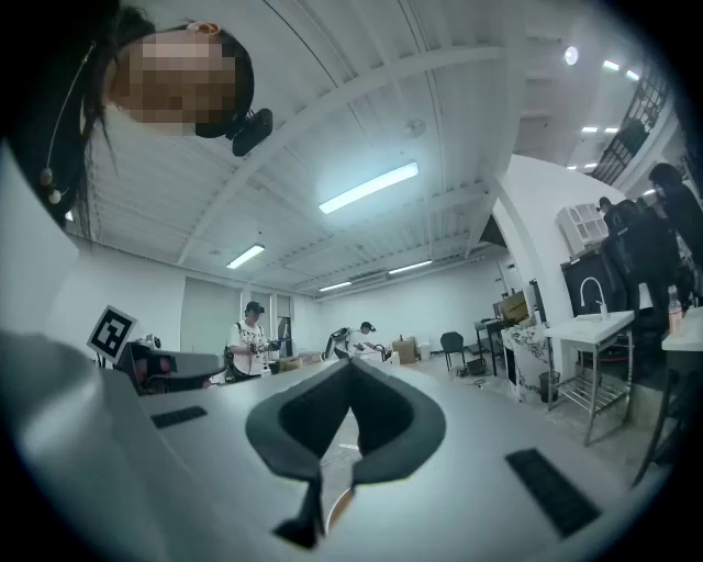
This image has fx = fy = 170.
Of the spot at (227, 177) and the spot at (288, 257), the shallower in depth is the spot at (227, 177).
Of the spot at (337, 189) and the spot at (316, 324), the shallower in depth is the spot at (337, 189).
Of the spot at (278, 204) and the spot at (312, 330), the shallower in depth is the spot at (278, 204).
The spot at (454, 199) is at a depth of 2.11 m.
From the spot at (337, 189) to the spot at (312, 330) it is 4.90 m.
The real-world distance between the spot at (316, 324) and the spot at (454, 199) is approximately 5.36 m.
